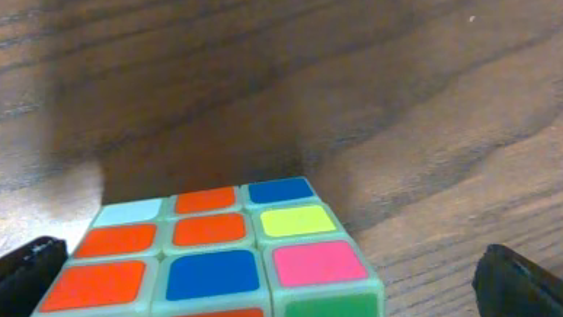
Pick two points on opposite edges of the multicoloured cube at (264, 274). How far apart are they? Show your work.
True size ≈ 5.5 cm
Edges: (60, 274), (376, 274)
Size in pixels = 376 − 60 = 316 px
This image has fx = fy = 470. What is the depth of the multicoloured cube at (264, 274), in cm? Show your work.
Distance from the camera = focal length × true size ÷ size in pixels = 470 × 5.5 ÷ 316 = 8.2 cm
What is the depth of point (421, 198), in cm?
13.5
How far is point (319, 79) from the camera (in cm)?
12.8
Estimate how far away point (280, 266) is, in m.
0.079
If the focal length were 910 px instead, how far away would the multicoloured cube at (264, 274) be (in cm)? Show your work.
Distance from the camera = focal length × true size ÷ size in pixels = 910 × 5.5 ÷ 316 = 15.8 cm
